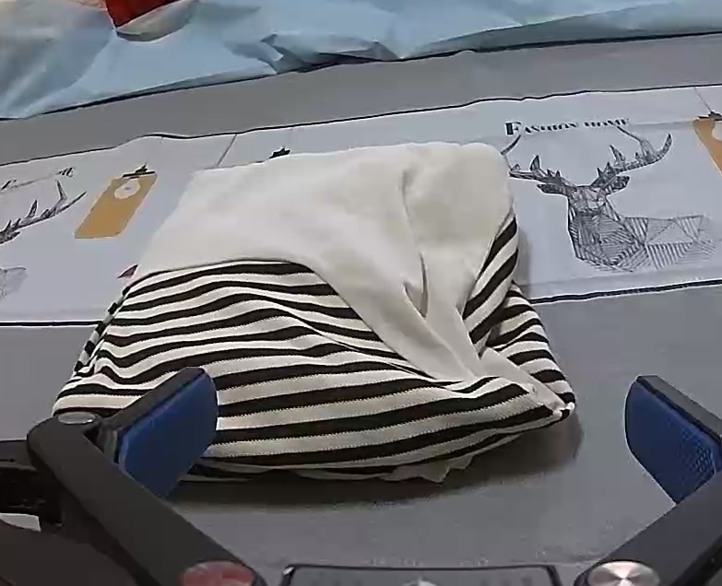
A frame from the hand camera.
(1) I'd like to know which is nearer the camera: the point at <29, 5> or the point at <473, 222>.
Solution: The point at <473, 222>
(2) Work out how far the point at <648, 62> is from the camera's viewpoint. A rough figure will do.
Solution: 0.71m
(3) How far off is the point at <696, 62> from whoever took this picture? A rough figure will do.
Solution: 0.70m
